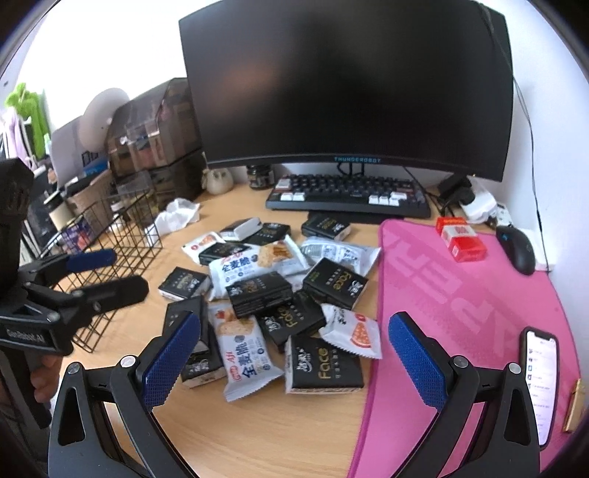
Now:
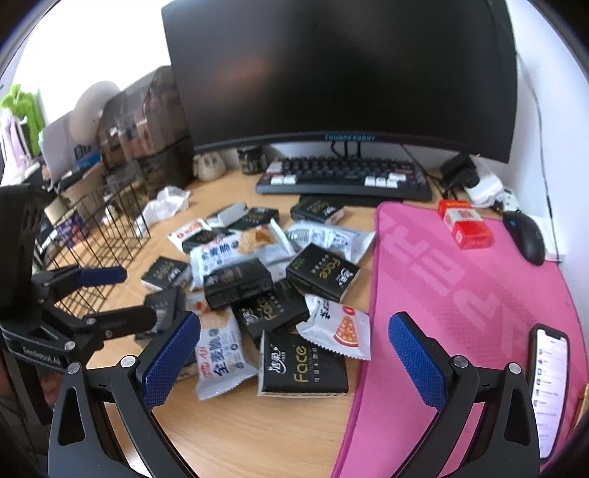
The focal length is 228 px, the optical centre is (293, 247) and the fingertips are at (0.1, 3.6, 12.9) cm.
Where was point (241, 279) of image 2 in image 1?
[264, 290]
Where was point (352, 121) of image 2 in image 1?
[359, 145]
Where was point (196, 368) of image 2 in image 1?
[223, 372]
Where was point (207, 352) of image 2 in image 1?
[235, 356]
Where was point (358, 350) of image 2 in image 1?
[371, 351]
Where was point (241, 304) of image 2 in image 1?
[264, 313]
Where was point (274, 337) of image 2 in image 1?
[299, 341]
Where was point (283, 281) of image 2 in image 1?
[301, 292]
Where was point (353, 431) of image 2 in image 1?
[368, 424]
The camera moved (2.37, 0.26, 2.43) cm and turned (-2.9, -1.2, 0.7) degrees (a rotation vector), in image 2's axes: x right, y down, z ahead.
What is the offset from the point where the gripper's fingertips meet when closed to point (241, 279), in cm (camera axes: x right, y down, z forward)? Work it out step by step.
Match in image 1: (264, 290)
Lens distortion: small
Corrected for the turn = (264, 290) rotated by (2.9, 1.2, -0.7) degrees = (270, 278)
Parallax in x = 270 − 241 = 29 px
Pixels from centre = 270 − 293 = -23 px
Depth = (focal length × move right − pixels from centre × move ahead) ÷ parallax = (228 × 2.37 − (-23) × 2.43) ÷ 29 = (540.36 − (-55.89)) ÷ 29 = 596.25 ÷ 29 = 20.6 cm
Right of the camera = (x − centre x) × depth ÷ focal length = (241 − 293) × 20.6 ÷ 228 = -4.7 cm
Down from the camera = (y − centre y) × depth ÷ focal length = (279 − 247) × 20.6 ÷ 228 = 2.9 cm
Offset = (right, down, depth) − fingertips = (-4.7, 2.9, 20.6) − (0.1, 3.6, 12.9) = (-4.8, -0.7, 7.7) cm
Between the fingers? no
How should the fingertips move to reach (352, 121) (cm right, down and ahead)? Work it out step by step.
Match in image 1: (359, 145)
Lens distortion: large, but it has little effect on this depth
Corrected for the turn = (359, 145) rotated by (2.9, 1.2, -0.7) degrees = (365, 129)
Parallax in x = 365 − 352 = 13 px
Pixels from centre = 365 − 293 = 72 px
Depth = (focal length × move right − pixels from centre × move ahead) ÷ parallax = (228 × 2.37 − 72 × 2.43) ÷ 13 = (540.36 − 174.96) ÷ 13 = 365.4 ÷ 13 = 28.1 cm
Right of the camera ≈ 8.5 cm
Down from the camera ≈ -18.0 cm
Offset = (right, down, depth) − fingertips = (8.5, -18.0, 28.1) − (0.1, 3.6, 12.9) = (8.4, -21.6, 15.2) cm
Between the fingers? no
